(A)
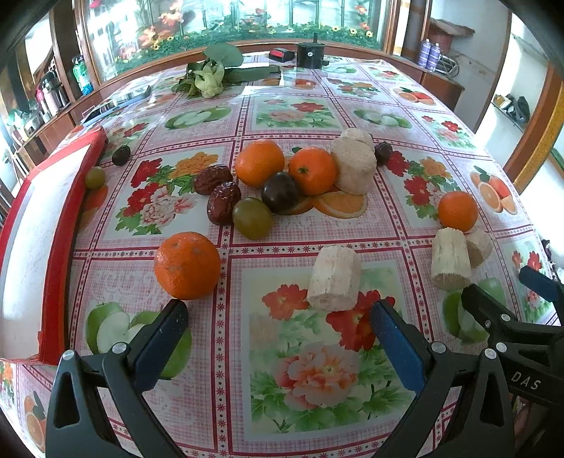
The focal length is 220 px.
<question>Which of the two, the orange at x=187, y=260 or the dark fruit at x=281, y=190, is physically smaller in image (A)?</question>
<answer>dark fruit</answer>
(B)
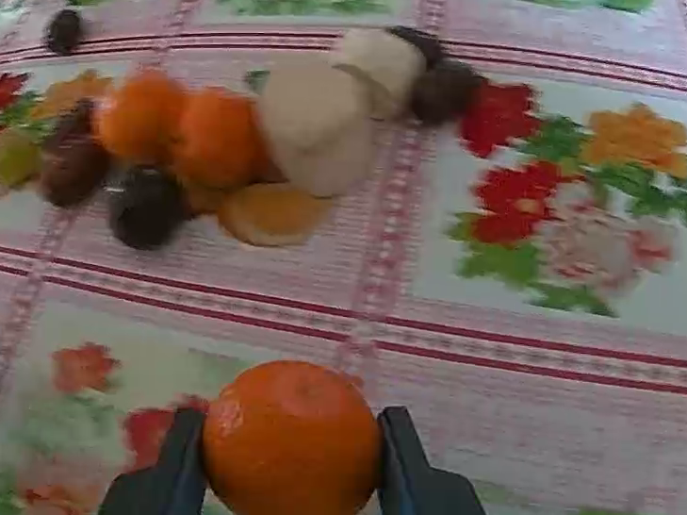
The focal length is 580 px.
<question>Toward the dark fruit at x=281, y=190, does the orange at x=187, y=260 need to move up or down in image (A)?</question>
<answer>up</answer>
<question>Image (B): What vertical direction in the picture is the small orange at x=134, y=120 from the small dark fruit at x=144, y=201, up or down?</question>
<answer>up</answer>
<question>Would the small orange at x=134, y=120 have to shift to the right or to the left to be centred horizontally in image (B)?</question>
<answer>right</answer>
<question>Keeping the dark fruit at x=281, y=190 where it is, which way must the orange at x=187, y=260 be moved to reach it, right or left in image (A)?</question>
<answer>right</answer>
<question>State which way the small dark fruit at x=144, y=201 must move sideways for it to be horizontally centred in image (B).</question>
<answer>right</answer>
